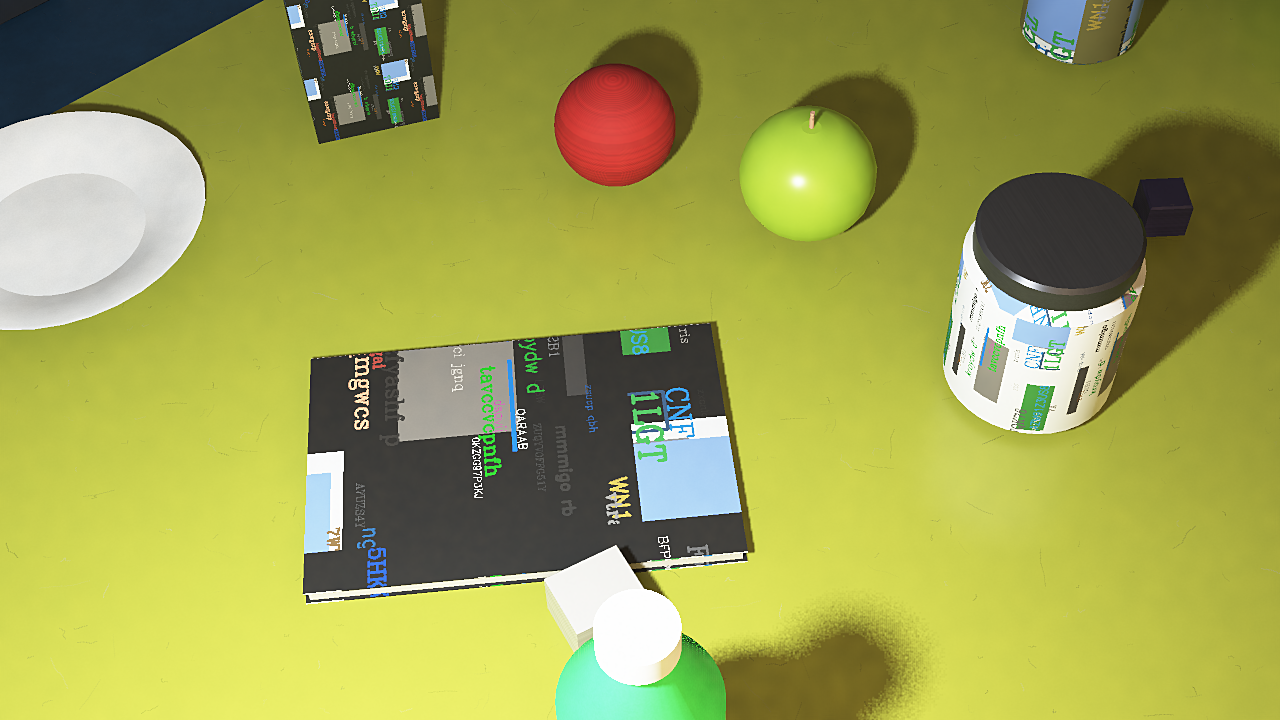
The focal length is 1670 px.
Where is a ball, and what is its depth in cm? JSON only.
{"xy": [615, 125], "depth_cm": 88.3}
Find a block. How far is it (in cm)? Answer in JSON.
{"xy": [1163, 206], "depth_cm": 88.2}
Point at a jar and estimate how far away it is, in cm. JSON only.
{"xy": [1044, 302], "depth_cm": 74.4}
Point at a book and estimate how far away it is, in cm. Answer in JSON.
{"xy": [516, 462], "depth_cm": 80.4}
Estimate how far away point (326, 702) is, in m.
0.736
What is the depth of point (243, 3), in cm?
229.5
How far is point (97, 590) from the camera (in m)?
0.775
